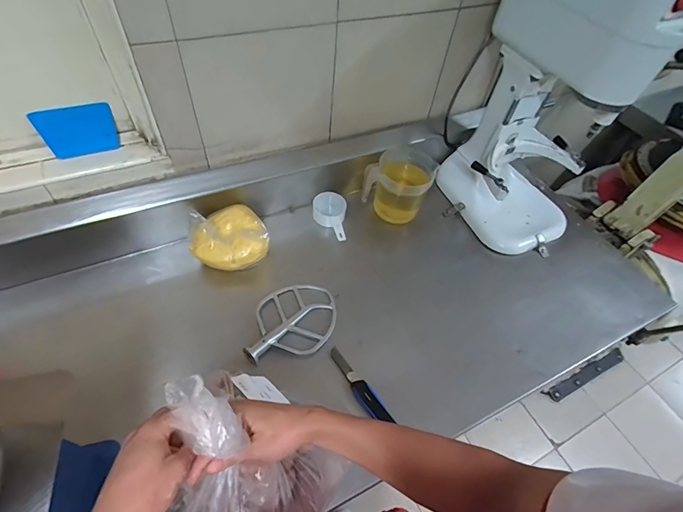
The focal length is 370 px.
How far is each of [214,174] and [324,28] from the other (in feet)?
1.246

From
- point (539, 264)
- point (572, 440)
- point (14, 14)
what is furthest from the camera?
point (572, 440)

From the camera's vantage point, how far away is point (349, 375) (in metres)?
0.717

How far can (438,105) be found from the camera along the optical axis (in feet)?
3.247

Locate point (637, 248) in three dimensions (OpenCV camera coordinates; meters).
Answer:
(0.815, -0.021, 1.007)

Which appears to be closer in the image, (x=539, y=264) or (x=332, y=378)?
(x=332, y=378)

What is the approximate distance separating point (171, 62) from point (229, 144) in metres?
0.188

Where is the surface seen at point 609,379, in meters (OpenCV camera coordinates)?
(1.180, 0.545, 1.612)

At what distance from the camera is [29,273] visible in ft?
2.444

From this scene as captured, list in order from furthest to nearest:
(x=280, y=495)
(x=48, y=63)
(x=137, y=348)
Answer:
1. (x=137, y=348)
2. (x=48, y=63)
3. (x=280, y=495)

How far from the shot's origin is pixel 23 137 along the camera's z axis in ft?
2.209

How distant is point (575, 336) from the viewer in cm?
88.2

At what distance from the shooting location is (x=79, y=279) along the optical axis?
75.7 cm

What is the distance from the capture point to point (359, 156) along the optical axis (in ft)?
3.008

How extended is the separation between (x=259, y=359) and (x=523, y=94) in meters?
0.810

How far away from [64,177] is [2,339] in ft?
1.074

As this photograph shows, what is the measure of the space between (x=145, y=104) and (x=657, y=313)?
1206 millimetres

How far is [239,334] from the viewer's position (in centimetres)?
84.0

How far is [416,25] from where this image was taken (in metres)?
0.821

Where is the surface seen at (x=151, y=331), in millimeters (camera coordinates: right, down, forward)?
(-400, 159, 771)

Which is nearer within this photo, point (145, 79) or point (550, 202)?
point (145, 79)

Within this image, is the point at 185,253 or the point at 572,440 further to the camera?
the point at 572,440

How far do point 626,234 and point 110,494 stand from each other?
122.3 cm
